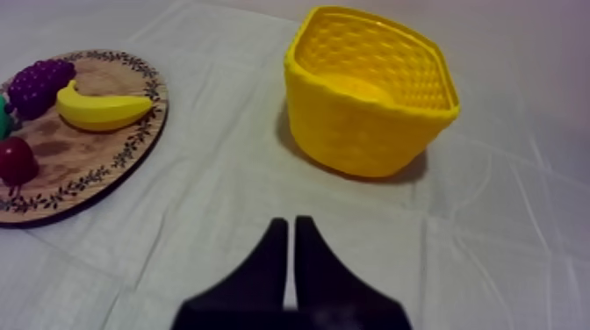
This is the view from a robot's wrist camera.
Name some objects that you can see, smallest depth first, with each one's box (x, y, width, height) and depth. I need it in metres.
- red toy cherry: [0, 137, 39, 49]; 0.250 m
- round wooden board: [0, 50, 169, 177]; 0.290 m
- purple toy grapes: [8, 60, 68, 60]; 0.308 m
- yellow toy banana: [56, 80, 96, 52]; 0.312 m
- yellow plastic basket: [284, 6, 175, 171]; 0.472 m

